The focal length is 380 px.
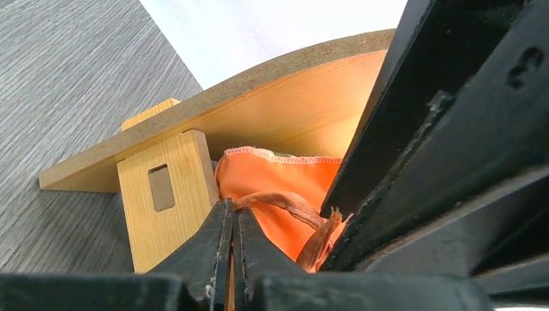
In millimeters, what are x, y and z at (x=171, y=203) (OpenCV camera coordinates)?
(-49, 23, 175)

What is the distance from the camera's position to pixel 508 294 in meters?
0.082

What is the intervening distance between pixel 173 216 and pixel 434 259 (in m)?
0.122

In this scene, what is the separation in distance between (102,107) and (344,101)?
0.173 metres

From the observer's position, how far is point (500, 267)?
0.076 metres

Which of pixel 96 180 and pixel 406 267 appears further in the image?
pixel 96 180

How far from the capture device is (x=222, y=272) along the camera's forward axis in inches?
3.12

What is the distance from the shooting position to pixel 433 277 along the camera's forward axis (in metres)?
0.036

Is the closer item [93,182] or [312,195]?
[312,195]

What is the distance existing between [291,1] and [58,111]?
0.285 m

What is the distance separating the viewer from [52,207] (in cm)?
20.5

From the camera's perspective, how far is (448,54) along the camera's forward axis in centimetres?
8.9

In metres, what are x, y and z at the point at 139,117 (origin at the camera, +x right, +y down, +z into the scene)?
(-0.069, -0.019, 0.189)

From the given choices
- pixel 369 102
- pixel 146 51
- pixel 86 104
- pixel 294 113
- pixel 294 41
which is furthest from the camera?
pixel 294 41

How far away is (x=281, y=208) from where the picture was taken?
169mm

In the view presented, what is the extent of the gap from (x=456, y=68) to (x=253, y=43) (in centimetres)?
38.9

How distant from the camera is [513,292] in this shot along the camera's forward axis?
82 mm

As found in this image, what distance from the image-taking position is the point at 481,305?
0.114ft

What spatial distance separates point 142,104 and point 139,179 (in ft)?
0.465

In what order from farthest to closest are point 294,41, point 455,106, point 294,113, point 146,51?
point 294,41 → point 146,51 → point 294,113 → point 455,106

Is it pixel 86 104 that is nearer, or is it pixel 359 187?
pixel 359 187

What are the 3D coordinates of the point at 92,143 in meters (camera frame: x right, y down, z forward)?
(-0.124, -0.008, 0.247)
